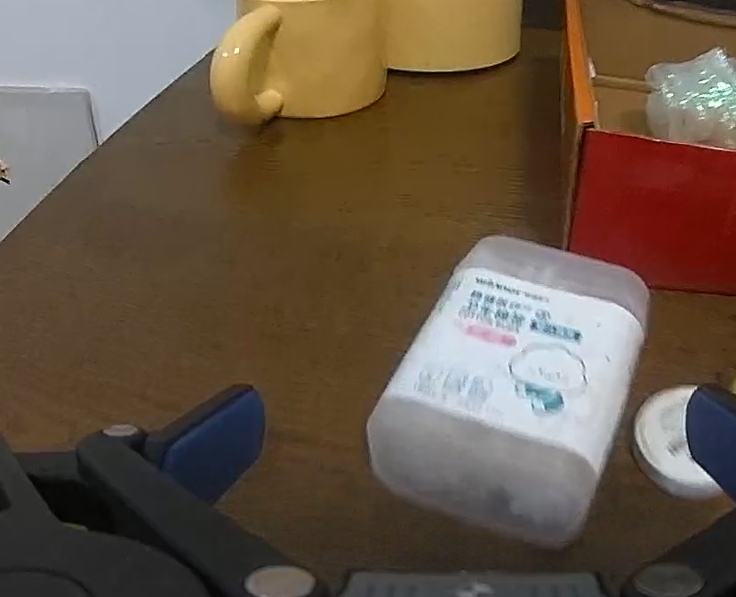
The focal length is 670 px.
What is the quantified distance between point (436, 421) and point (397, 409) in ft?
0.04

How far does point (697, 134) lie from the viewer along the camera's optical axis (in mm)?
323

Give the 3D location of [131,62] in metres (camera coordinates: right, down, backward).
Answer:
(-0.323, -0.300, -0.803)

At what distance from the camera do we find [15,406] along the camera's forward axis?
227 mm

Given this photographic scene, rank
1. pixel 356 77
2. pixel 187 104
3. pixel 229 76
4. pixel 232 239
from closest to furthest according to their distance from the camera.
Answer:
pixel 232 239 < pixel 229 76 < pixel 356 77 < pixel 187 104

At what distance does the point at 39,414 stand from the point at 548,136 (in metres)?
0.30

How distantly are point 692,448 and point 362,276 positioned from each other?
0.17 m

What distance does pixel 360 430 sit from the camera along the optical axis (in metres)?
0.22

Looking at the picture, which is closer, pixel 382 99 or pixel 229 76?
pixel 229 76

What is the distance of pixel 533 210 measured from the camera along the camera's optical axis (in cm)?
31.1

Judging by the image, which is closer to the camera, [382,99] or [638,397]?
[638,397]

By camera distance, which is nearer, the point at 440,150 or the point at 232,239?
the point at 232,239

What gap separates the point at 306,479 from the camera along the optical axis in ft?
0.67

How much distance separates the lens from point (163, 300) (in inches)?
10.75

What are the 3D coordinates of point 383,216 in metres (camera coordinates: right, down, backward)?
(0.007, -0.039, -0.313)

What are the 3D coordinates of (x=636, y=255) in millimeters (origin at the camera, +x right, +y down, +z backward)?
(106, -16, -250)

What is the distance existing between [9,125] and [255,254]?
0.85 meters

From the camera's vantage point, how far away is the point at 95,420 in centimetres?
22.4

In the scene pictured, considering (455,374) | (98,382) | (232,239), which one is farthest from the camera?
(232,239)

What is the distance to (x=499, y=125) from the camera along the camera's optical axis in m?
0.38

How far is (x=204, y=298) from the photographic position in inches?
10.73

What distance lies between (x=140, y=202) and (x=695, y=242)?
0.27 m

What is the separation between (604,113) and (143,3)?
61.8 cm
